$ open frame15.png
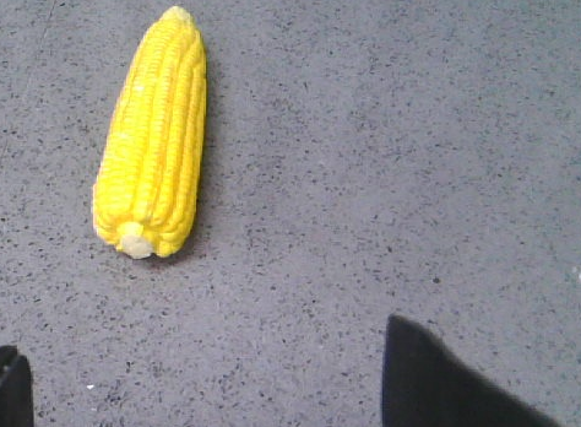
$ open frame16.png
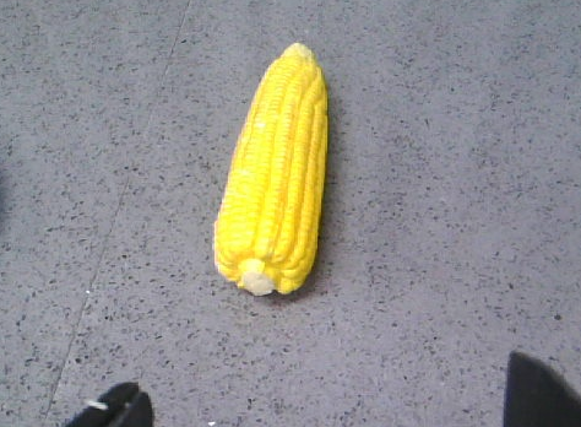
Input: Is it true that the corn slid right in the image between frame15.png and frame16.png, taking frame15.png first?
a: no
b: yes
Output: b
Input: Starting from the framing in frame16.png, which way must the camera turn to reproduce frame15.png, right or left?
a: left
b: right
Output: b
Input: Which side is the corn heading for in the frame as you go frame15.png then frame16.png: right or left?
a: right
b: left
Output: a
